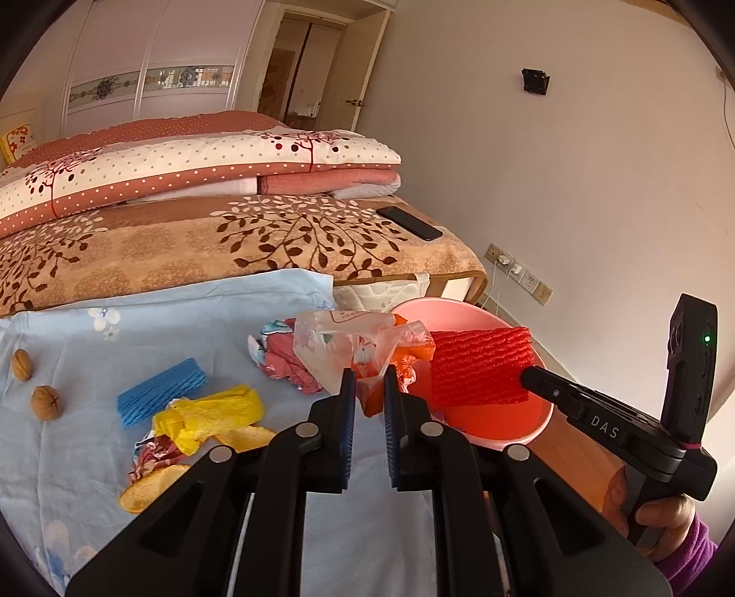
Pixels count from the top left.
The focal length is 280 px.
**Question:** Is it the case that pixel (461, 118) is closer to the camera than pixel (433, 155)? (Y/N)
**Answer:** Y

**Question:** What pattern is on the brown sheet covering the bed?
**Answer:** It has dark brown branches with leaves on a tan background.

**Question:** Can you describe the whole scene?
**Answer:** A black two-fingered gripper reaches over a light blue cloth scattered with crumpled wrappers, peel-like scraps, foam netting and two brown nuts, next to a pink basin. A second handheld device at the right is near a piece of red foam netting over the basin. Behind them is a bed with patterned bedding in a bedroom with plain walls, a wardrobe and an open door.

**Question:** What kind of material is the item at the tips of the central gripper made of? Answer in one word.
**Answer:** Plastic

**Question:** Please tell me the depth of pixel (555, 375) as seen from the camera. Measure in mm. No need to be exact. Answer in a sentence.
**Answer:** It's 175 mm away.

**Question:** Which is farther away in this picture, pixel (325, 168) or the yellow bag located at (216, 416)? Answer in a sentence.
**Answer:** Pixel (325, 168) is farther.

